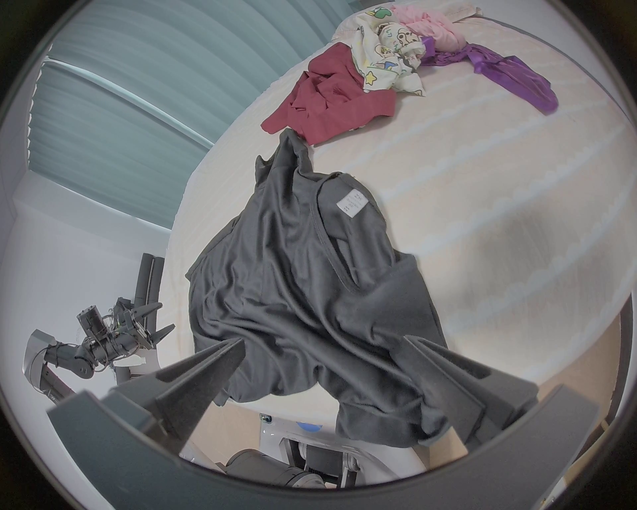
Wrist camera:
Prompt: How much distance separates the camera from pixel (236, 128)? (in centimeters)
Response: 75.6

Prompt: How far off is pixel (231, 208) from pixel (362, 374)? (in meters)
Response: 0.457

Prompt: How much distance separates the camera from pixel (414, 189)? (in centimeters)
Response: 17.0

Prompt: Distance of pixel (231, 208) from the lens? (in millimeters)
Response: 420

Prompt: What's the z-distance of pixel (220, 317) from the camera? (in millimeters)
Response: 288

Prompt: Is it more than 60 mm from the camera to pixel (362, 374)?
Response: yep

